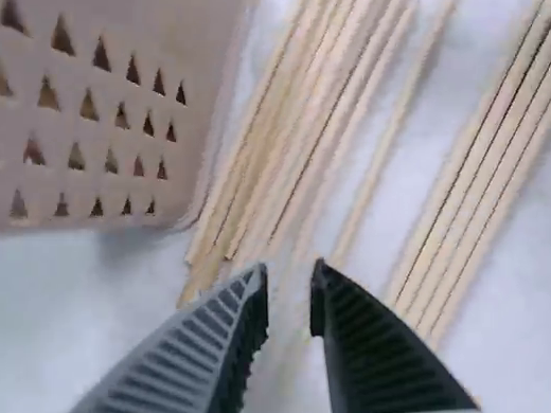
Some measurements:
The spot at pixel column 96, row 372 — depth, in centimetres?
Around 24.3 centimetres.
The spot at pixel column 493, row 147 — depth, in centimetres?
Around 17.9 centimetres.
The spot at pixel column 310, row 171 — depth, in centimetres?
Around 20.6 centimetres.
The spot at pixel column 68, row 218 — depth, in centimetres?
Around 15.4 centimetres.
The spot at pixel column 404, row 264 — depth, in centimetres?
Around 19.0 centimetres.
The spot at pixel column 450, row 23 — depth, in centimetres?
Around 18.9 centimetres.
